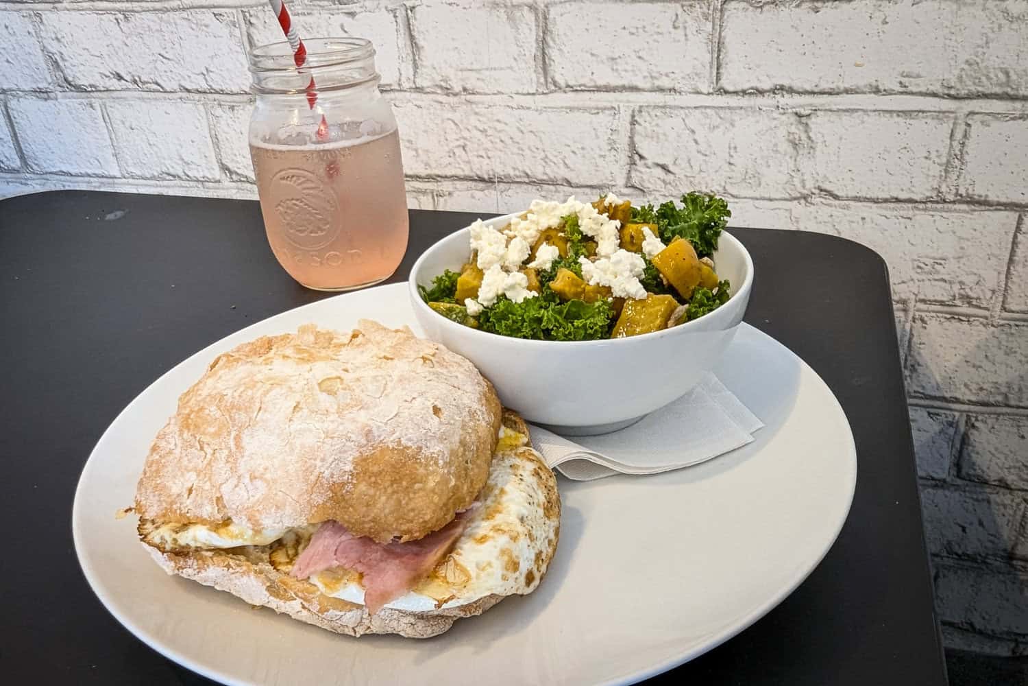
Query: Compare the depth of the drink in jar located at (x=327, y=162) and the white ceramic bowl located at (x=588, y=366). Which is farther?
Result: The drink in jar
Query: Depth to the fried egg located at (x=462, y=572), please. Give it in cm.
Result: 38 cm
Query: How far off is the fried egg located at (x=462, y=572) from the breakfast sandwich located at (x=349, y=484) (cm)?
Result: 5 cm
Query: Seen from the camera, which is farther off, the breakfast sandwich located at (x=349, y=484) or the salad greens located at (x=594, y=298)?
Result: The salad greens
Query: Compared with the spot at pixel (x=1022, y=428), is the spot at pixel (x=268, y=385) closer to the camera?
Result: Yes
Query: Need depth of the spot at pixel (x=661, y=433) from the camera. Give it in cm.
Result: 47 cm
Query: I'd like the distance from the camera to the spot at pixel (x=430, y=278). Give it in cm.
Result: 52 cm
